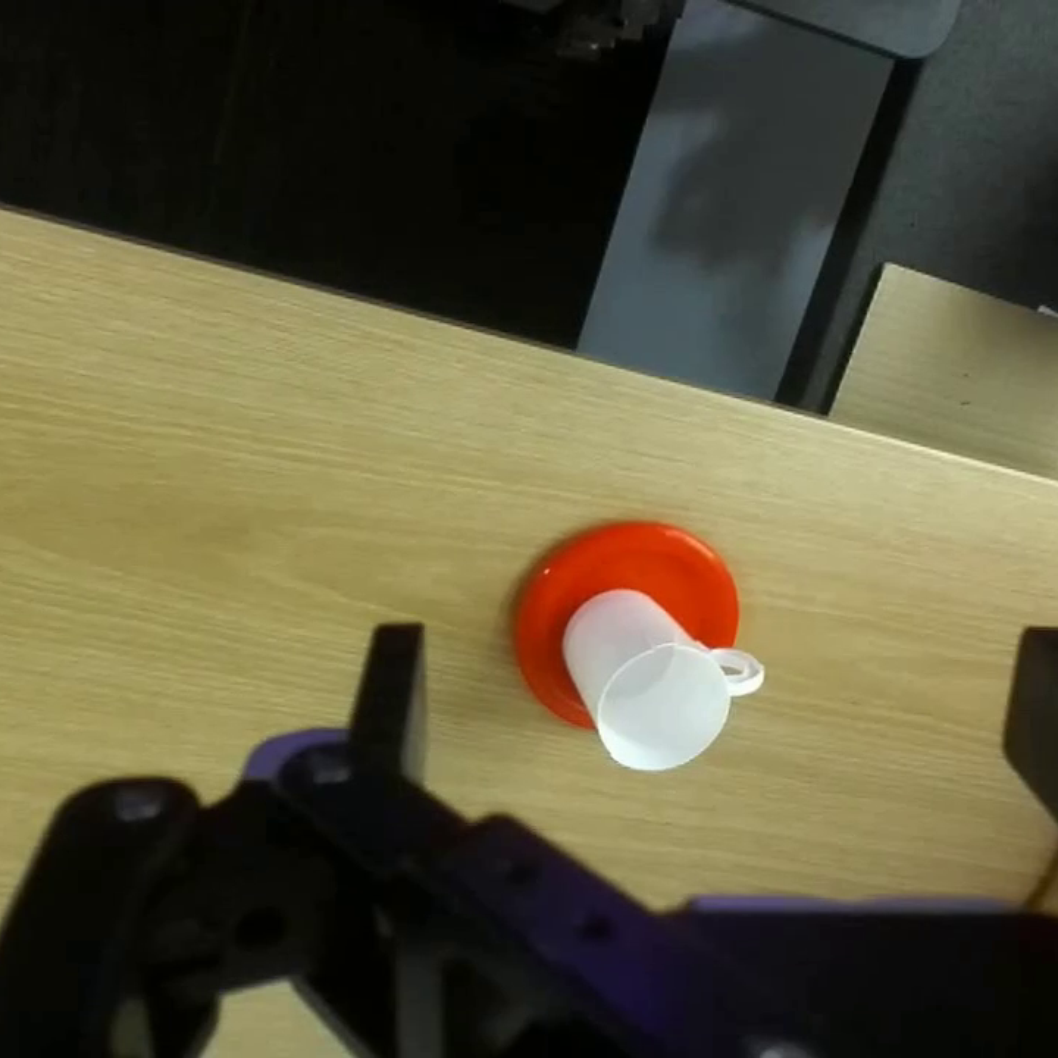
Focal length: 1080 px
Does the white mug at [659, 685] stretch wider than 53 millimeters? yes
For this image, determine the depth of the white mug at [659, 685]. No need to be exact. Use a full sentence. The white mug at [659, 685] has a depth from the camera of 552 millimeters.
